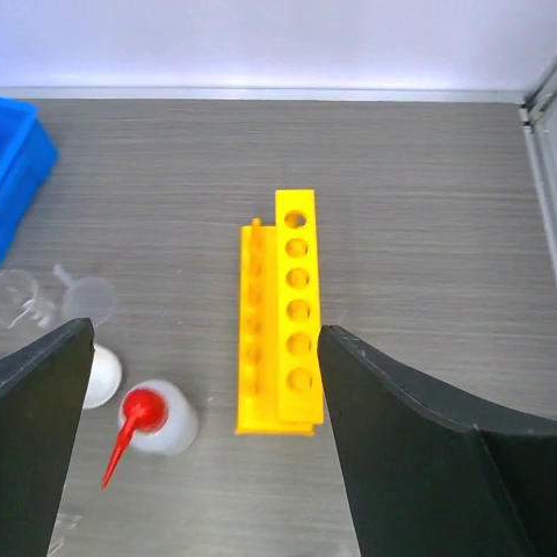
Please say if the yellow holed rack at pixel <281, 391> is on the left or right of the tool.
right

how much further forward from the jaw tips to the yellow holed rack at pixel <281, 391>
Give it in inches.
3.6

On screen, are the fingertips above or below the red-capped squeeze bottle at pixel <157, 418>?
above

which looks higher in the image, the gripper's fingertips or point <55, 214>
point <55, 214>

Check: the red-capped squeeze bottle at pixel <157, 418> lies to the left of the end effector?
yes

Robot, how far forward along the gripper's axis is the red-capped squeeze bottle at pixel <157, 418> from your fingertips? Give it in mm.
57

